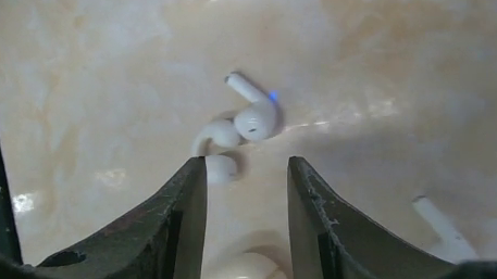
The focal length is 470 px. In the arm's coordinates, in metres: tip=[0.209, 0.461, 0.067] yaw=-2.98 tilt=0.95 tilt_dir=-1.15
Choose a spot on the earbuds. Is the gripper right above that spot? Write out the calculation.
Earbuds: pixel (239, 125)
Where the gripper would land: (292, 154)
Error right in the picture ≈ -0.021 m
Error up in the picture ≈ 0.012 m
Picture right, in the arm's axes = (cos(yaw), sin(yaw)) = (cos(-2.98), sin(-2.98)) = (-0.987, -0.161)
Picture up, in the arm's axes = (-sin(yaw), cos(yaw)) = (0.161, -0.987)
Move = error right · picture right + error up · picture up = -0.021 · (-0.987, -0.161) + 0.012 · (0.161, -0.987) = (0.023, -0.008) m
Goal = tip + move = (0.209, 0.461) + (0.023, -0.008) = (0.232, 0.453) m
Distance to move = √(0.023² + (-0.008)²) = 0.024 m
Lined up (within 0.02 m)? 0.024 ≥ 0.02, so no
